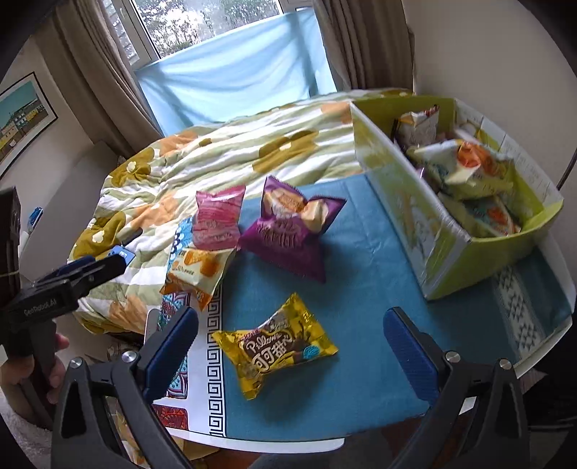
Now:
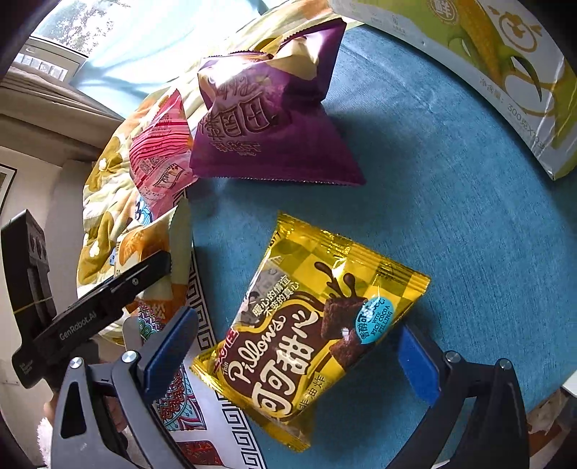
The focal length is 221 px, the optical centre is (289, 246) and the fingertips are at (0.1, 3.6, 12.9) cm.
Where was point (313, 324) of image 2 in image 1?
[290, 342]
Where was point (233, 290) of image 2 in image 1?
[244, 312]
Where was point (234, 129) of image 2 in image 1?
[277, 241]
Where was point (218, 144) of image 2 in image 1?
[265, 242]
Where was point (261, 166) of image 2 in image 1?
[280, 260]
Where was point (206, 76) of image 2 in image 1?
[271, 202]
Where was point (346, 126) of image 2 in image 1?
[326, 251]
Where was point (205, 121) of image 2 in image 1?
[263, 229]
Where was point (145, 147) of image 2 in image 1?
[214, 213]
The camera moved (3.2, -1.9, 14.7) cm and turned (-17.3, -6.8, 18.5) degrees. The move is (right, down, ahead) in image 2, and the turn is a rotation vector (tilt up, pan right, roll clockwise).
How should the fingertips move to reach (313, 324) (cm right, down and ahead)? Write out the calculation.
Same point in image 1: (290, 342)
Lens distortion: too large to triangulate
Estimated depth ≈ 9.0 cm
Right of the camera = (x - centre x) · depth / focal length = (313 - 289) · 9.0 / 221 = 1.0 cm
Down from the camera = (y - centre y) · depth / focal length = (324 - 246) · 9.0 / 221 = 3.2 cm
Offset = (right, down, depth) - fingertips = (1.0, 3.2, 9.0) - (0.1, 3.6, 12.9) = (0.9, -0.4, -3.9) cm
Between the fingers? maybe
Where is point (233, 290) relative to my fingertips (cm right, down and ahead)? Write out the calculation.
Same point in image 1: (244, 312)
Lens distortion: small
With the camera's turn undone = (244, 312) rotated by (17.3, 6.8, -18.5) degrees = (283, 250)
Disparity in x = 283 - 233 = 50 px
Pixels from centre = 283 - 289 = -6 px
Depth = (focal length · move right - pixels from centre · move ahead) / disparity = (221 · 3.2 - (-6) · 14.7) / 50 = (707.2 - (-88.2)) / 50 = 795.4 / 50 = 15.9 cm
Right of the camera ≈ -4.1 cm
Down from the camera ≈ 3.3 cm
Offset = (right, down, depth) - fingertips = (-4.1, 3.3, 15.9) - (0.1, 3.6, 12.9) = (-4.2, -0.3, 3.0) cm
Between the fingers? no
